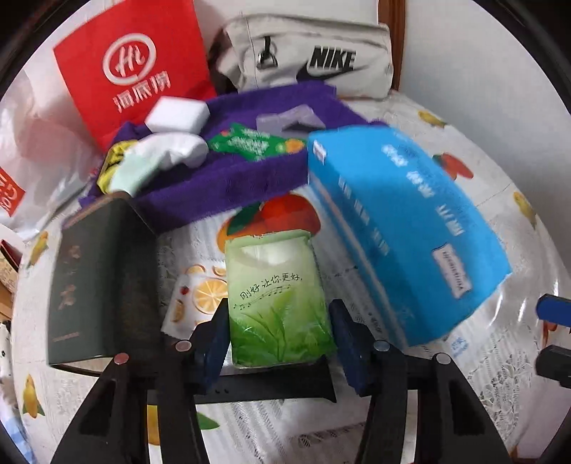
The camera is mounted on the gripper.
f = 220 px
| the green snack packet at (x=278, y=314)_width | 4.8 cm |
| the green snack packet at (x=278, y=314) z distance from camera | 10.1 cm |
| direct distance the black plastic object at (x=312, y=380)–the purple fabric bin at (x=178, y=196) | 16.2 cm |
